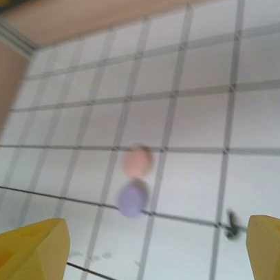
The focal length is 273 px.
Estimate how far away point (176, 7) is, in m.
0.552
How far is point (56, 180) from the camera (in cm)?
53.5
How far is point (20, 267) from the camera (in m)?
0.063
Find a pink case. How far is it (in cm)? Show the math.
Pixel: (138, 159)
Opposite edges: (137, 146), (137, 178)
Apparent size = 178 − 146 = 32 px
Actual size ≈ 5.2 cm
Distance from the camera = focal length × actual size / apparent size = 273 × 5.2 / 32 = 44.4 cm
